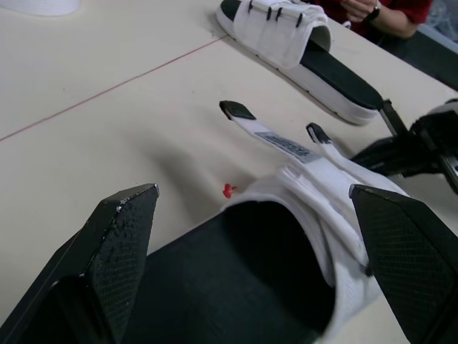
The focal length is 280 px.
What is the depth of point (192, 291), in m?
0.135
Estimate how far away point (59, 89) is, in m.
0.208
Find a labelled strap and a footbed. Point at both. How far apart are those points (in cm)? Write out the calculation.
Labelled strap: pixel (275, 29), depth ~ 33.8 cm
Footbed: pixel (317, 60), depth ~ 35.6 cm
Gap in the image plane ~ 6.4 cm
Depth gap = 35.6 - 33.8 = 1.8 cm
Total distance = sqrt(gap in the image plane**2 + depth gap**2) = sqrt(6.4**2 + 1.8**2) = 6.6 cm
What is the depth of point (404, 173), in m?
0.253
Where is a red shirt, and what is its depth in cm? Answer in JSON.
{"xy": [416, 10], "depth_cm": 90.6}
